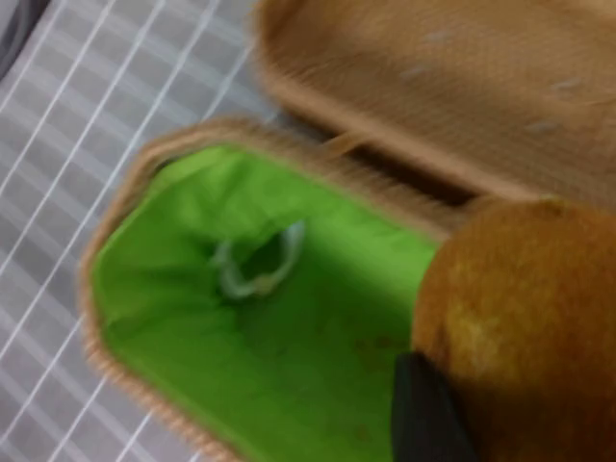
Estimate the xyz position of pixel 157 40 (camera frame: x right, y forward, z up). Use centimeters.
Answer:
(-12.3, 48.8, 16.8)

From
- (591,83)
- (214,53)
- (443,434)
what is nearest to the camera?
(443,434)

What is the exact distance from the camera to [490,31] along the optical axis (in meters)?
0.391

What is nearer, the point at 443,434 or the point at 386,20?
the point at 443,434

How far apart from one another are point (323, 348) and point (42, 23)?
392 mm

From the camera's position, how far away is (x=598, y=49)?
0.367 m

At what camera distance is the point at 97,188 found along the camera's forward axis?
48.5cm

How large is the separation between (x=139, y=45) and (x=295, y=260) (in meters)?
0.242

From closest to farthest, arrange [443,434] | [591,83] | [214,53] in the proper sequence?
1. [443,434]
2. [591,83]
3. [214,53]

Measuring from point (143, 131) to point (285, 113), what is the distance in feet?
0.409

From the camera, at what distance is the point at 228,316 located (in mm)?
398

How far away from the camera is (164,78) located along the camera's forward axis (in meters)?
0.481

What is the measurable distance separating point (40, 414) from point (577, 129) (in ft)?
1.430

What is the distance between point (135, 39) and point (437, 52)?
10.04 inches

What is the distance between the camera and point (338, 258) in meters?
0.384

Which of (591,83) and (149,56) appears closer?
(591,83)

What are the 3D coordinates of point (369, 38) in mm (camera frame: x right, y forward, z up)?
(45, 417, 146)

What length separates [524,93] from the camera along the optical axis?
374mm

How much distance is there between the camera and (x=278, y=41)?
42.0 centimetres

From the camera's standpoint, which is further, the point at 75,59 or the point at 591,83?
the point at 75,59

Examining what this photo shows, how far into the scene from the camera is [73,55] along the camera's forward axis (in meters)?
0.511

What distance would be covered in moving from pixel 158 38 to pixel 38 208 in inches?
6.92

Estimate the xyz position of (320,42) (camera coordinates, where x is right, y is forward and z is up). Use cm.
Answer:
(1.0, 42.3, 14.5)
